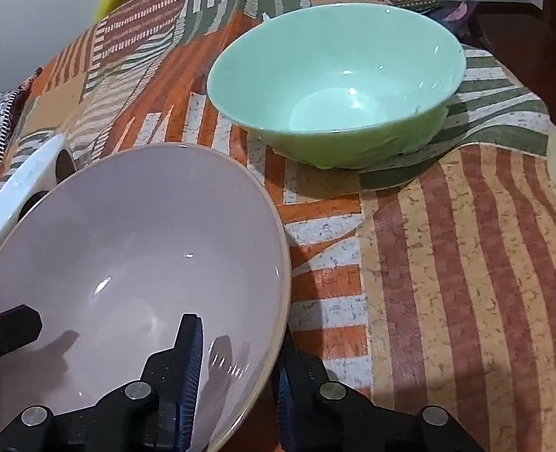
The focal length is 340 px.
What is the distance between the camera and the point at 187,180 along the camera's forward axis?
15.8 cm

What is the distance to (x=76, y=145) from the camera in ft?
1.037

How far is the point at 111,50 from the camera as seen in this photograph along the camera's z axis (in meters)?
0.516

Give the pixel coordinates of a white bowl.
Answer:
(14, 205)

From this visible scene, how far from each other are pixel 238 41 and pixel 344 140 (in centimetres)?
12.7

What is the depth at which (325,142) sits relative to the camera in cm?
15.4

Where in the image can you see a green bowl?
[339, 83]

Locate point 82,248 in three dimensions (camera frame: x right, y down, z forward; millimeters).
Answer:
(-107, 12, 166)

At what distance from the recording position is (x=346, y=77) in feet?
0.752

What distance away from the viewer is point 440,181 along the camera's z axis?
0.158 meters

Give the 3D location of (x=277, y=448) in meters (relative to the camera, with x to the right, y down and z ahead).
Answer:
(0.003, 0.089, 0.116)

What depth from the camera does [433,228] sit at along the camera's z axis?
5.96 inches

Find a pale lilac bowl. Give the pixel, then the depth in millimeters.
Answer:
(130,254), 170 millimeters

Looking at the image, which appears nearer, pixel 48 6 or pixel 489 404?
pixel 489 404

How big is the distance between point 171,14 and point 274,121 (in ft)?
1.446

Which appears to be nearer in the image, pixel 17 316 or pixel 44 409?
pixel 44 409

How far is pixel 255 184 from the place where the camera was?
0.438 ft

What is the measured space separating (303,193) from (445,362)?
117 millimetres

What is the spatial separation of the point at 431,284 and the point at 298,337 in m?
0.064

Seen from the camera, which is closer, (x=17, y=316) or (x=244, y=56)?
(x=17, y=316)
